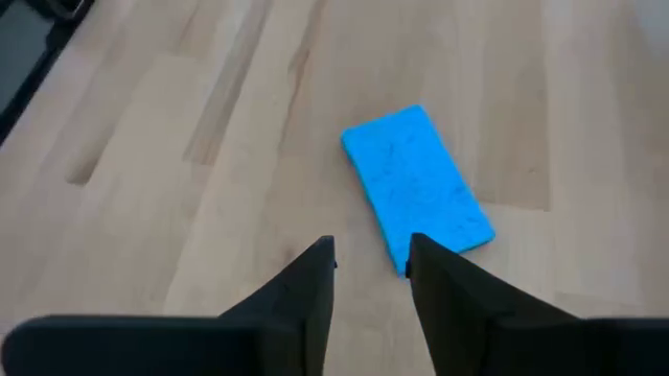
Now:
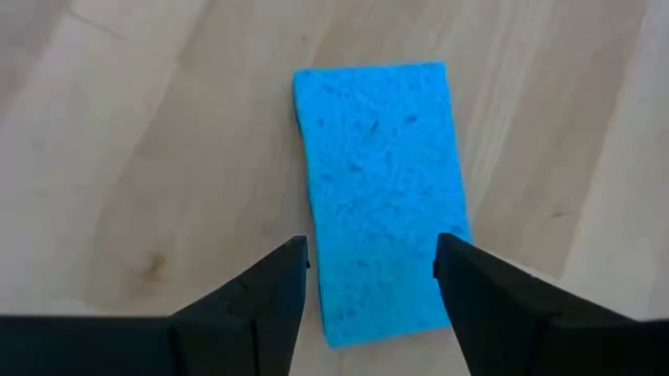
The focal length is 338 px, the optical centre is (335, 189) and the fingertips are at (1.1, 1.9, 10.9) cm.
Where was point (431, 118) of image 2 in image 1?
[423, 136]
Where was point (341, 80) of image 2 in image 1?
[367, 129]
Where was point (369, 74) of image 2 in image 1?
[380, 119]
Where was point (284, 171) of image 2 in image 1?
[349, 189]
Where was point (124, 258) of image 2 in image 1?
[267, 254]
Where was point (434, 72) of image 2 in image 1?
[415, 109]
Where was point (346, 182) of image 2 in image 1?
[386, 183]
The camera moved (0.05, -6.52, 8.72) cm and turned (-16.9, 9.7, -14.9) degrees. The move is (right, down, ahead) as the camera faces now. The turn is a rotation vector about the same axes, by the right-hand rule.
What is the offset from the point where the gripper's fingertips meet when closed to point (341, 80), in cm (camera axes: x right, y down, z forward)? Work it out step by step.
In image 1: (367, 129)
Lens distortion: small
With the camera's turn undone = (367, 129) rotated by (16.9, -9.7, 14.9) degrees = (340, 23)
Disparity in y = 23 - 80 = -57 px
Pixels from centre = 23 - 189 = -166 px
Depth = (focal length · move down - pixels from centre · move ahead) / disparity = (338 · (-6.52) - (-166) · 8.72) / (-57) = (-2203.76 - (-1447.52)) / (-57) = -756.24 / (-57) = 13.3 cm
Right of the camera = (x - centre x) · depth / focal length = (341 - 335) · 13.3 / 338 = 0.2 cm
Down from the camera = (y - centre y) · depth / focal length = (80 - 189) · 13.3 / 338 = -4.3 cm
From the fingertips = (right, down, depth) - fingertips = (0.2, -4.3, 13.3) - (1.1, 1.9, 10.9) = (-0.9, -6.2, 2.4) cm
Between the fingers? no
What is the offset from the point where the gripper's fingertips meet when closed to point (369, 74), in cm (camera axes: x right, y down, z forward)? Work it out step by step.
In image 1: (380, 119)
Lens distortion: small
With the camera's turn undone = (380, 119) rotated by (16.9, -9.7, 14.9) degrees = (356, 16)
Disparity in y = 16 - 74 = -58 px
Pixels from centre = 16 - 189 = -173 px
Depth = (focal length · move down - pixels from centre · move ahead) / disparity = (338 · (-6.52) - (-173) · 8.72) / (-58) = (-2203.76 - (-1508.56)) / (-58) = -695.2 / (-58) = 12.0 cm
Right of the camera = (x - centre x) · depth / focal length = (369 - 335) · 12.0 / 338 = 1.2 cm
Down from the camera = (y - centre y) · depth / focal length = (74 - 189) · 12.0 / 338 = -4.1 cm
From the fingertips = (right, down, depth) - fingertips = (1.2, -4.1, 12.0) - (1.1, 1.9, 10.9) = (0.1, -6.0, 1.1) cm
Between the fingers? no
